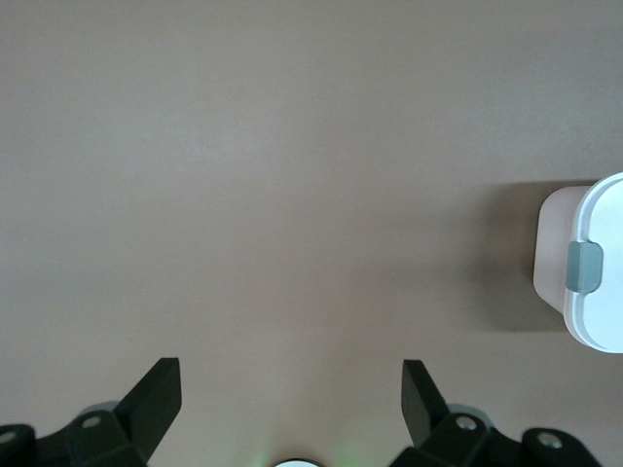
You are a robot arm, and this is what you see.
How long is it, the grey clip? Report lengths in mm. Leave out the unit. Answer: 68
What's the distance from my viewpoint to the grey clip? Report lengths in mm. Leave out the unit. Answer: 472
